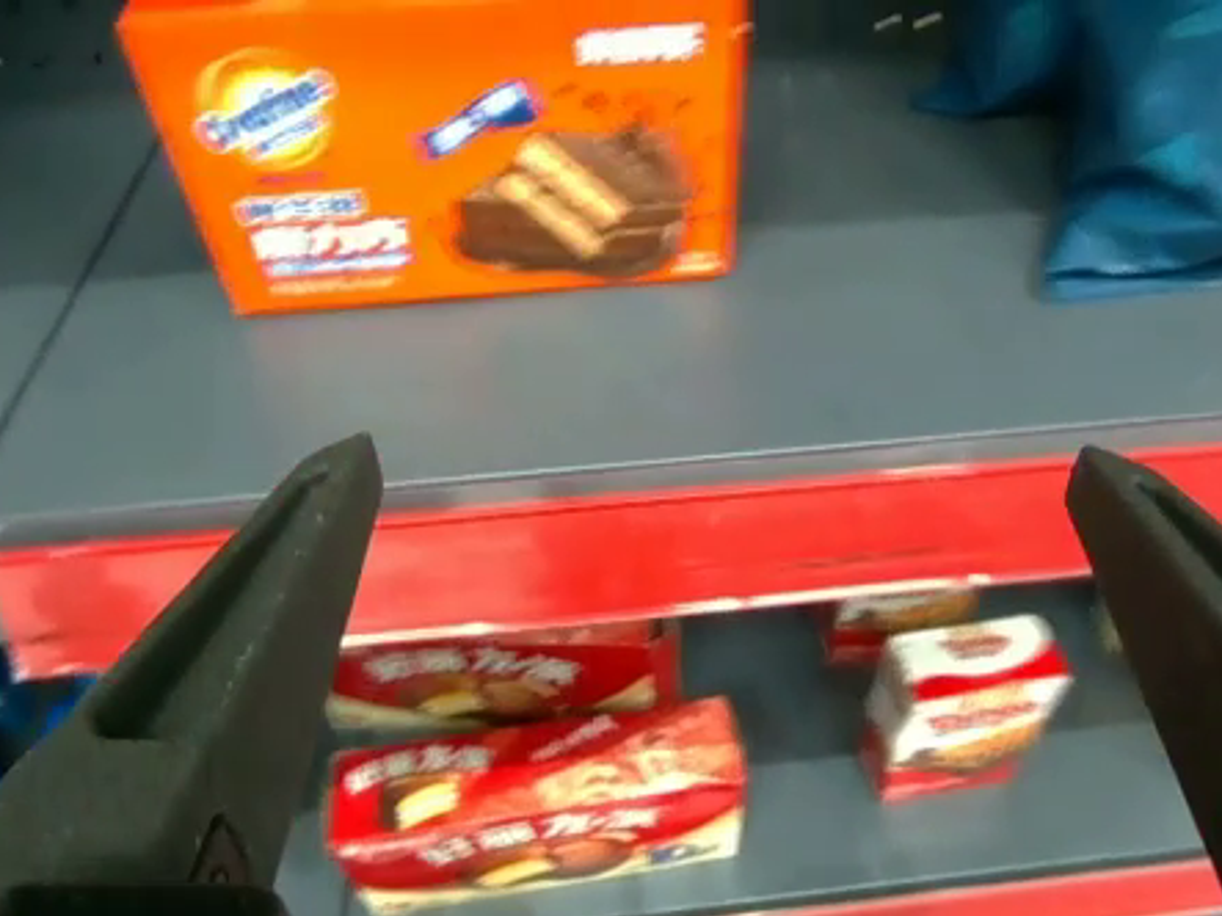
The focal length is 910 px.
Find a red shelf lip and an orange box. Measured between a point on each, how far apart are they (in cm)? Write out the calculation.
Red shelf lip: at (580, 561), depth ≈ 27.8 cm
Orange box: at (434, 150), depth ≈ 30.1 cm
Offset across the image ≈ 14.5 cm
Depth offset = 30.1 − 27.8 = 2.3 cm
Straight-line distance = √(offset across the image² + depth offset²) = √(14.5² + 2.3²) = 14.7 cm
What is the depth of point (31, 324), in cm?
33.2
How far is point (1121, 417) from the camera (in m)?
0.286
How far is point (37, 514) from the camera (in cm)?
26.5
